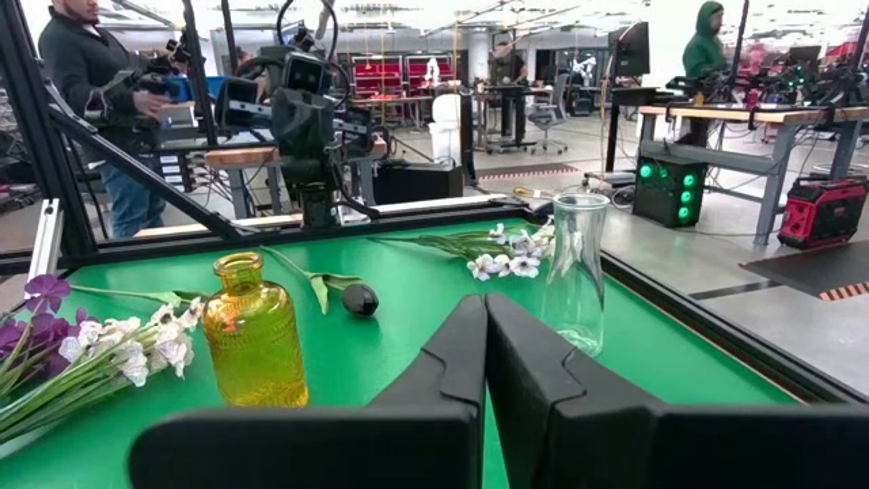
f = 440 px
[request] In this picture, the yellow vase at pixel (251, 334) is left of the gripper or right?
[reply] left
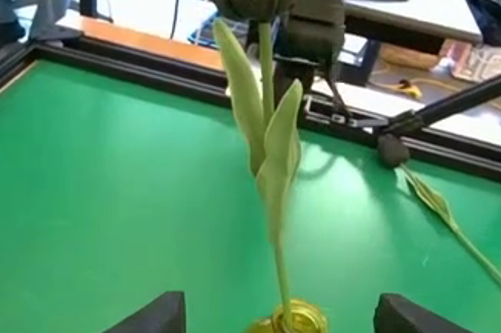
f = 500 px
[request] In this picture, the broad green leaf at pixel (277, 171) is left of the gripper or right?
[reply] right
